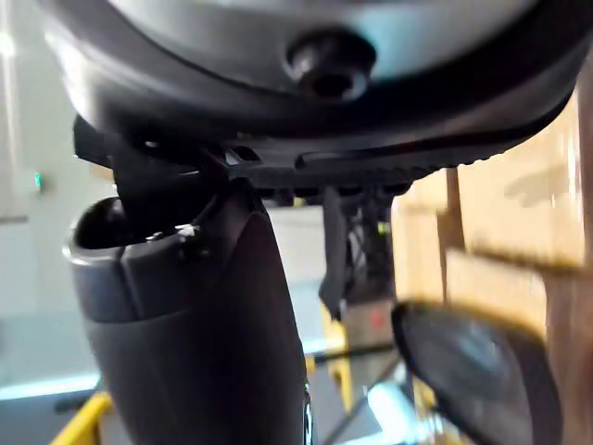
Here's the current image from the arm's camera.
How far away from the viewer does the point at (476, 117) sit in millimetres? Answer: Around 60 millimetres.
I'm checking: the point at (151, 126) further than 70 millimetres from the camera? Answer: no
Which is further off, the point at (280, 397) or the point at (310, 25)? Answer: Looks like the point at (280, 397).
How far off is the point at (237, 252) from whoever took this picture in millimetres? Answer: Roughly 65 millimetres.
